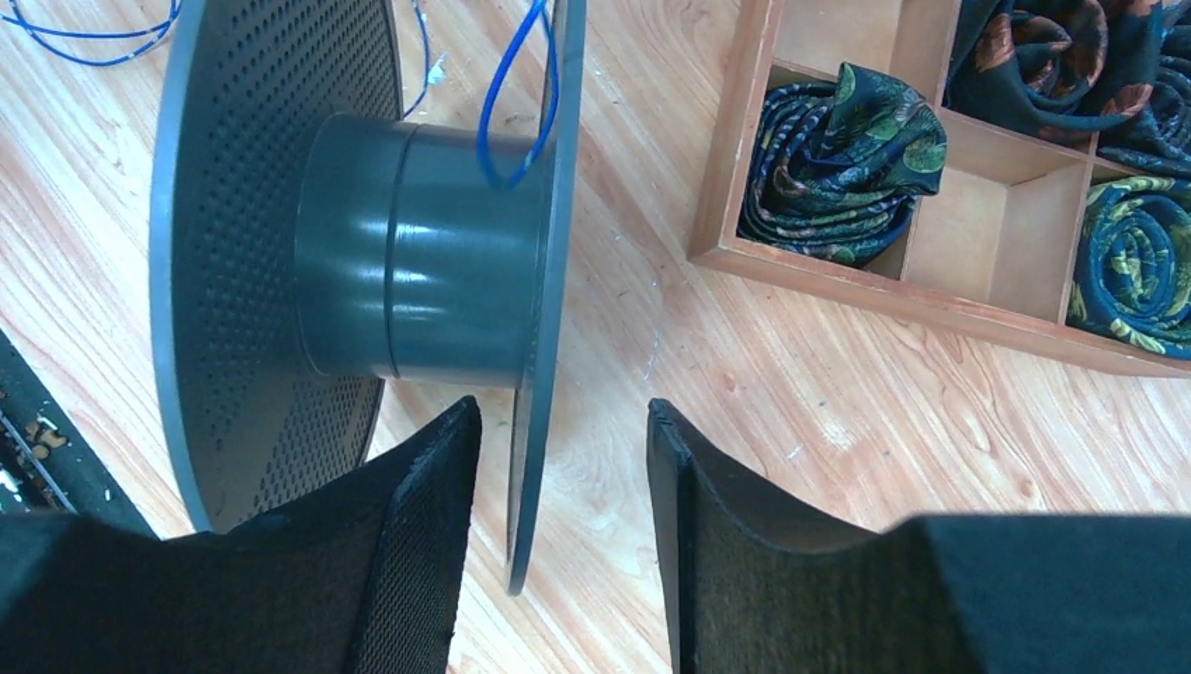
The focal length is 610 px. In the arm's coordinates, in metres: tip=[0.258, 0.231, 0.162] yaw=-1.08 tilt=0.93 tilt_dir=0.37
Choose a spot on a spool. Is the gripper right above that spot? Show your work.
Spool: at (408, 267)
Spot straight below the gripper: (531, 390)
Offset right in the image: about -0.040 m
Offset up in the image: about 0.037 m
Image right, in the arm's axes = (cos(yaw), sin(yaw)) = (cos(-1.08), sin(-1.08)) = (0.471, -0.882)
Image up, in the arm's axes = (-sin(yaw), cos(yaw)) = (0.882, 0.471)
Move = offset right * image right + offset up * image up = -0.040 * (0.471, -0.882) + 0.037 * (0.882, 0.471) = (0.014, 0.053) m
New position = tip + move = (0.258, 0.231) + (0.014, 0.053) = (0.272, 0.284) m
Length of the move = sqrt(0.014^2 + 0.053^2) = 0.055 m
Lined up (within 0.02 m)? 0.055 >= 0.02, so no
